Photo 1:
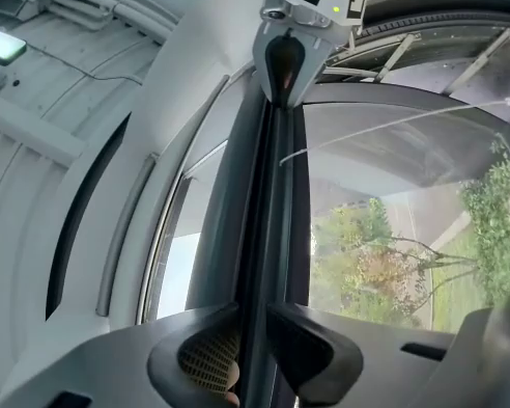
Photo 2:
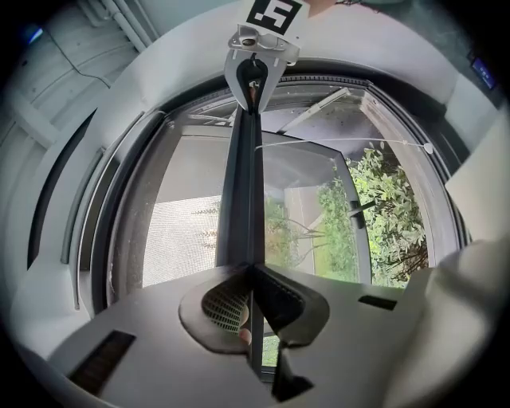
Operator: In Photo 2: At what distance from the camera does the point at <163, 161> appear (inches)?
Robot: 13.7 in
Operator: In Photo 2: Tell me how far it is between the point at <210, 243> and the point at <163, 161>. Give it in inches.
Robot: 12.6 in
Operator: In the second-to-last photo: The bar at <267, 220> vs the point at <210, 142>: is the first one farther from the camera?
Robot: No
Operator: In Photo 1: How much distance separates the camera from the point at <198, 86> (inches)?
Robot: 16.9 in
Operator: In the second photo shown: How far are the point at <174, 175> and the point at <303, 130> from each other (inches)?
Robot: 23.3 in
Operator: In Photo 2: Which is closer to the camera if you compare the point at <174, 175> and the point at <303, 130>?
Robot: The point at <174, 175>
